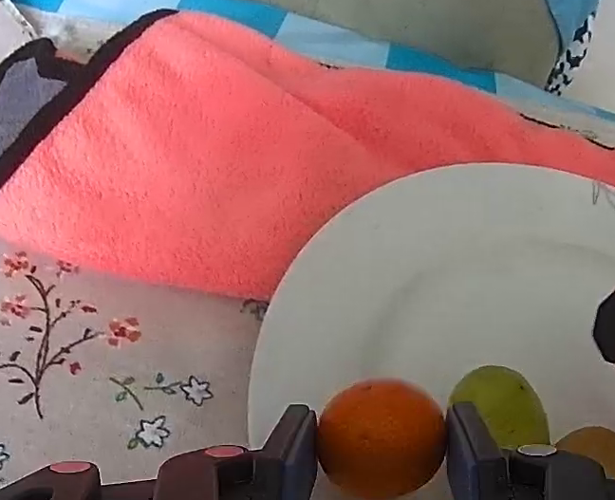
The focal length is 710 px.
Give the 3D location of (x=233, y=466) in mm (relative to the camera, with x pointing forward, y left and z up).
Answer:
(104, 12, -33)

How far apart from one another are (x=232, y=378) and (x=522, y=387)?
0.275 ft

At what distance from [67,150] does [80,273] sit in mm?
40

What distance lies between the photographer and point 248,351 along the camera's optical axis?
215 millimetres

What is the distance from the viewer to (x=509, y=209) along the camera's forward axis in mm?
248

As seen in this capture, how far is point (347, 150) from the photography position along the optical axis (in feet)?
0.805

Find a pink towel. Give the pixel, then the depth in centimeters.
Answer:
(235, 165), 23.2 centimeters

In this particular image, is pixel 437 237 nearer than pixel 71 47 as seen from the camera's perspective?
Yes

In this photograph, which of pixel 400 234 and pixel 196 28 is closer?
pixel 400 234

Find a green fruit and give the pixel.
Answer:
(501, 404)

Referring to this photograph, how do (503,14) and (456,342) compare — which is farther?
(503,14)

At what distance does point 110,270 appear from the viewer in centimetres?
21.8

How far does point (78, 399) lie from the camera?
0.636 ft

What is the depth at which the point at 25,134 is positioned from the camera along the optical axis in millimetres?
212

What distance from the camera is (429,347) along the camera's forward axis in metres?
0.212

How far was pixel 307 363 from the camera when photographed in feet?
0.639

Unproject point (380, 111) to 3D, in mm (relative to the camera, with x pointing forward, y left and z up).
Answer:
(261, -27, 52)

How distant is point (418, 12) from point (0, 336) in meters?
0.254
